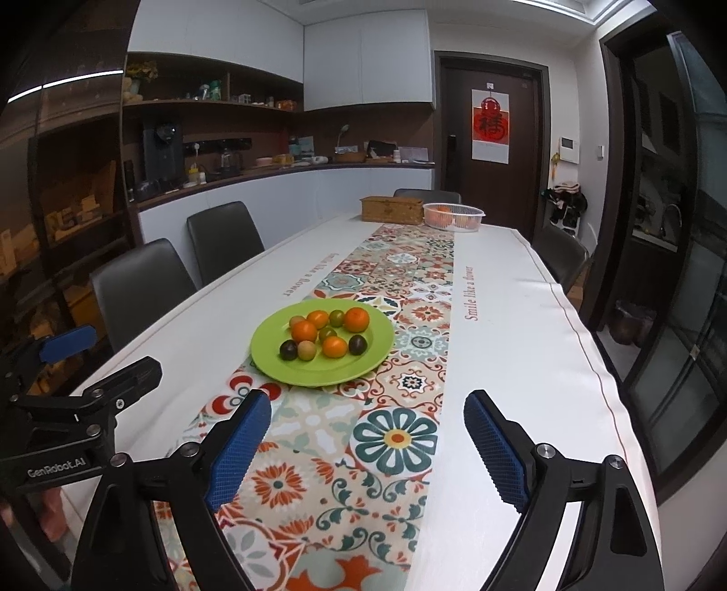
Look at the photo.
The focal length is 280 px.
Input: From where the camera sits, does the surface at 366,142 lie nearer than the surface at 411,335? (yes/no)
Output: No
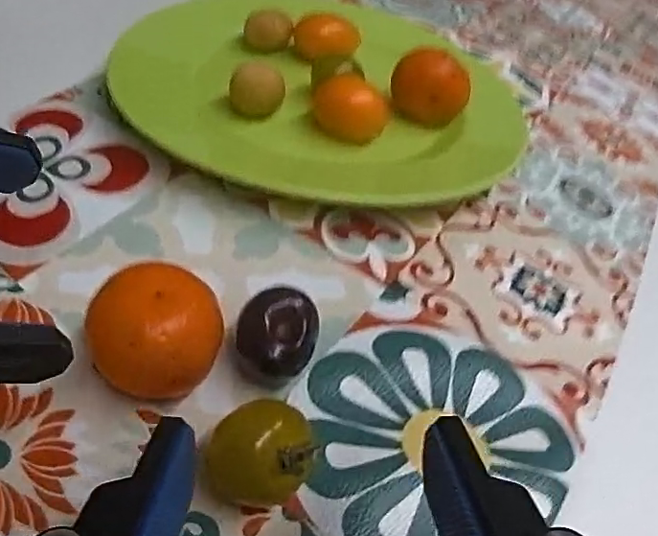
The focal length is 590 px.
Input: From where the camera sits, does the surface at 236,446 lie nearer than the surface at 482,272? (yes/no)
Output: Yes
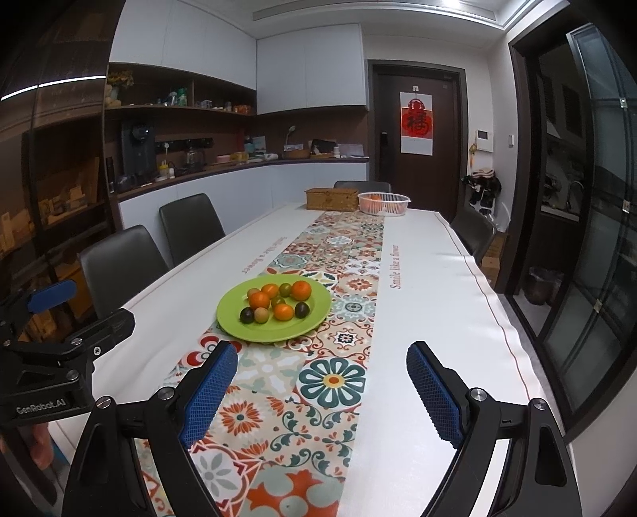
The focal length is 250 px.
Input: From where the camera sits, does the surface at 298,418 lie nearer than the surface at 401,123? (yes/no)
Output: Yes
